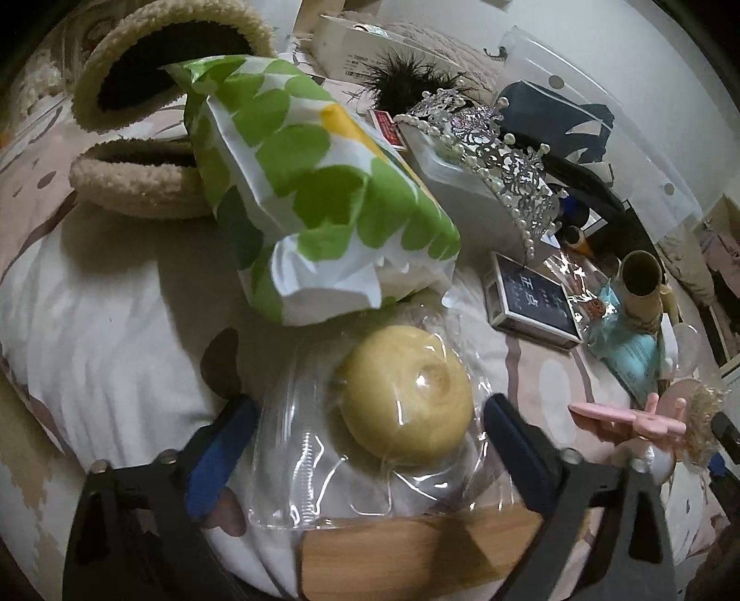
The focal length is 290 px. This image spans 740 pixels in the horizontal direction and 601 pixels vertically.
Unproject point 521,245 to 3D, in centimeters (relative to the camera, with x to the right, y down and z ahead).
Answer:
(11.6, -5.3, 18.5)

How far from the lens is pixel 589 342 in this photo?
20.2cm

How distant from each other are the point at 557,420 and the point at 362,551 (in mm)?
139

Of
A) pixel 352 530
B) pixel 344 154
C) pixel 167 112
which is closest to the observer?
pixel 344 154

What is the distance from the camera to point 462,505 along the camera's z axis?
0.329ft

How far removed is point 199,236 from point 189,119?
65 millimetres

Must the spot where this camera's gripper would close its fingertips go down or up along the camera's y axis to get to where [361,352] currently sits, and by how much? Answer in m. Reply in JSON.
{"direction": "up", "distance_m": 0.021}

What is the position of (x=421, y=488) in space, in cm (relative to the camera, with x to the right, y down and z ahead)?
(2.2, 7.1, 10.1)

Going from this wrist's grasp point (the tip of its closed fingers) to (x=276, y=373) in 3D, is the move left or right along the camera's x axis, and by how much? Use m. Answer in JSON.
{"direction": "left", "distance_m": 0.036}

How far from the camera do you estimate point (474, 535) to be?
3.67 inches

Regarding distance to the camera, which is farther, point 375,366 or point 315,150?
point 375,366

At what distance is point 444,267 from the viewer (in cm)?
13.6

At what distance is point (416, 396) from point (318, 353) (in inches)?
1.86

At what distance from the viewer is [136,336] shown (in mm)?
95

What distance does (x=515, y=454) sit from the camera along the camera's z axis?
79 mm

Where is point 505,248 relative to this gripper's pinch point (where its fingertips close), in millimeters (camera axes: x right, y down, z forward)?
(103, -86, 58)

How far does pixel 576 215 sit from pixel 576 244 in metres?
0.031

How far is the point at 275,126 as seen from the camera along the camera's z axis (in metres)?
0.070

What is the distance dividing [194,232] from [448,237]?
5.18 inches

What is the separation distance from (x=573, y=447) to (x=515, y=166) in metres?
0.180

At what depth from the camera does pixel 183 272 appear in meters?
0.118

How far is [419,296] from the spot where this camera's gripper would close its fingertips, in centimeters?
6.3

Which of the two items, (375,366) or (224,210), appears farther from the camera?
(375,366)

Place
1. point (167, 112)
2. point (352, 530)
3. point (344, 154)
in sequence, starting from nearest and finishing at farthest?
point (344, 154), point (352, 530), point (167, 112)

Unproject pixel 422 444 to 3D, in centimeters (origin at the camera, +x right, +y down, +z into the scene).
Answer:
(2.0, 4.5, 9.3)

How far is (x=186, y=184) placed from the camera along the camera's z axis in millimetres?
95

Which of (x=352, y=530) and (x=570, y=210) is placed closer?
(x=352, y=530)
